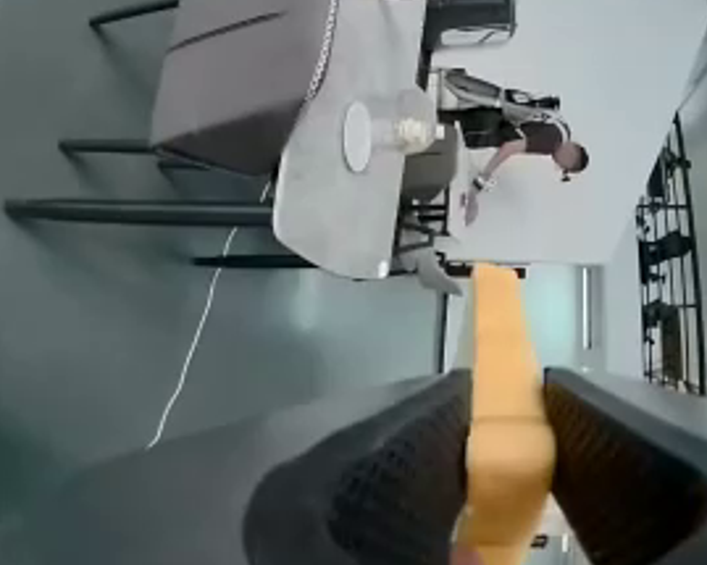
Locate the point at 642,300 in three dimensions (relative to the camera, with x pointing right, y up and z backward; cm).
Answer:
(349.7, -42.2, -414.5)

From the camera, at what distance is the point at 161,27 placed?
3.725 ft

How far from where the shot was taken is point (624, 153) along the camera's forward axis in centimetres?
289.5

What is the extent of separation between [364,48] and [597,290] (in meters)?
4.724

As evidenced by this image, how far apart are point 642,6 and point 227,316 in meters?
4.800

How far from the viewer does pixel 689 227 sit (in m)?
3.821

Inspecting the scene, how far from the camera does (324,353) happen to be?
8.093 ft

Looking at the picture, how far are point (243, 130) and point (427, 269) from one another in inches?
70.92

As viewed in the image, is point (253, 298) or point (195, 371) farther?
point (253, 298)

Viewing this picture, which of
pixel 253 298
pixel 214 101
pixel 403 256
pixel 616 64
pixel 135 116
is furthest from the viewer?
pixel 616 64

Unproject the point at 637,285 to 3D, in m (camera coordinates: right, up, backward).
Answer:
(3.385, -0.208, -4.088)

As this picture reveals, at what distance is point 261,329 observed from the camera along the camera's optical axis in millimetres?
1876

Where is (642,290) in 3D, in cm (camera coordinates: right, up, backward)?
(353.0, -28.8, -416.5)

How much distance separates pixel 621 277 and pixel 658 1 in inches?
136.28

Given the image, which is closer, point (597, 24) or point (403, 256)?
point (403, 256)

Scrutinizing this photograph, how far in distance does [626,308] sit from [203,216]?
489.7 cm

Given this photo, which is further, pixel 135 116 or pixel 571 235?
pixel 571 235

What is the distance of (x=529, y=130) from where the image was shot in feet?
7.178

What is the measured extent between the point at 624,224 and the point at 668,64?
74.12 inches

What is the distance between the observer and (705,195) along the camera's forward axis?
190.14 inches

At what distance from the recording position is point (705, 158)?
15.756 feet

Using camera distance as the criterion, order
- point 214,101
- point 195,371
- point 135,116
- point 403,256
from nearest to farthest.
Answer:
1. point 214,101
2. point 135,116
3. point 195,371
4. point 403,256

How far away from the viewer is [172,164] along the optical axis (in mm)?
1302
